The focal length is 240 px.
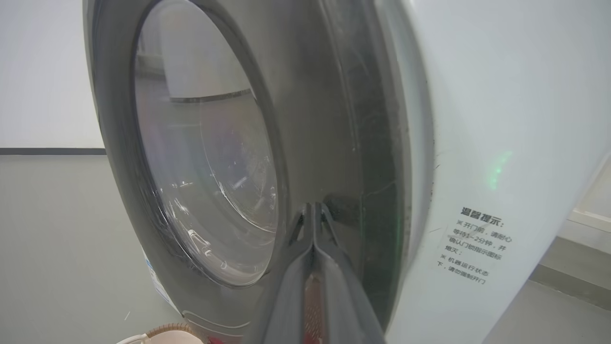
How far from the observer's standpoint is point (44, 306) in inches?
21.38

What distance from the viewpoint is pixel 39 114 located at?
3.783 ft

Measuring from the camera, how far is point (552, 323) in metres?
0.60
